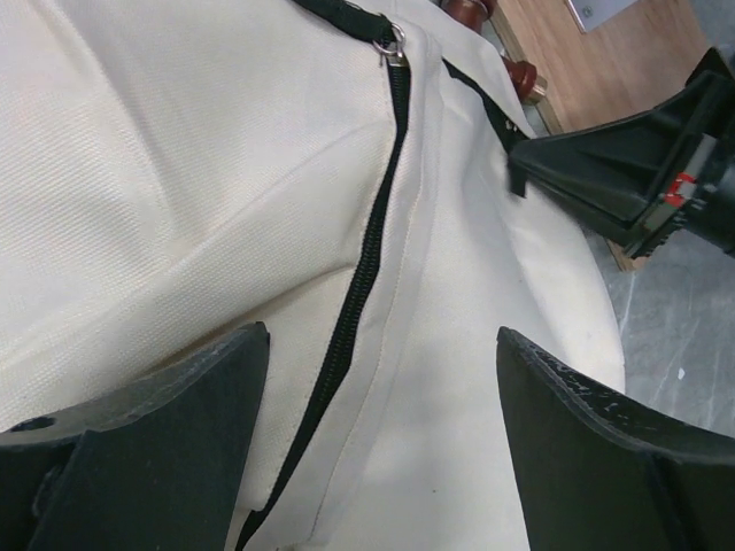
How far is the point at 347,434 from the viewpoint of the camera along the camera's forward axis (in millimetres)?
176

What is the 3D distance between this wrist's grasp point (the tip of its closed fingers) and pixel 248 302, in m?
0.04

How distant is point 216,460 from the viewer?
11.0 cm

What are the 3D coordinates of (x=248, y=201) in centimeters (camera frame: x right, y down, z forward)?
(-3.8, -2.4, 16.1)

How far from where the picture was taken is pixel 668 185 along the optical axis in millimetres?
246

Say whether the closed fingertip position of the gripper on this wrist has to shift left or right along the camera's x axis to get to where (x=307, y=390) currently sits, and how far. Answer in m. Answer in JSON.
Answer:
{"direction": "left", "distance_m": 0.024}

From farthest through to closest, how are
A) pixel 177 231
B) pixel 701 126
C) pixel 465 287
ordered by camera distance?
pixel 701 126
pixel 465 287
pixel 177 231

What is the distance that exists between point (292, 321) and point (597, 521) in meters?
0.12

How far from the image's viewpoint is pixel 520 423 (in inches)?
4.50

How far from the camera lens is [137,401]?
8.8cm

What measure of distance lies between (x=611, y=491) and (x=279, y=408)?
117 mm

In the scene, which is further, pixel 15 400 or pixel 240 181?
pixel 240 181

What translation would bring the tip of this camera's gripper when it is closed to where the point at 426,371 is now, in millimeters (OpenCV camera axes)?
(20, 20, 48)

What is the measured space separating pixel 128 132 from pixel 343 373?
0.329 feet

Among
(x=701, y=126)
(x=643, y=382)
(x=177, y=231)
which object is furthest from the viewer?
(x=643, y=382)

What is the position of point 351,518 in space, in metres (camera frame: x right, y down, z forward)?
(-0.005, 0.089, 0.182)

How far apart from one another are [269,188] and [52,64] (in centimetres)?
6.8

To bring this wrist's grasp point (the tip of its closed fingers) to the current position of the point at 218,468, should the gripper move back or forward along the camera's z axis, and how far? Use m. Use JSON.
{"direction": "back", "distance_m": 0.038}

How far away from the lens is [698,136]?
0.809ft

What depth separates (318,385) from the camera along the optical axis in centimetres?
16.7

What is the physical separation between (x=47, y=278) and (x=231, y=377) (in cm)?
6.3

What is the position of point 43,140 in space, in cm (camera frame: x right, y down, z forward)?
(-8.9, -3.7, 14.2)

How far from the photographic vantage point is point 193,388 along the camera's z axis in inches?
3.84

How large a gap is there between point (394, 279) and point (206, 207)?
0.232ft

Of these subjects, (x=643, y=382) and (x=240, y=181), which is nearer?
(x=240, y=181)

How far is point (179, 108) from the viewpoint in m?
0.16
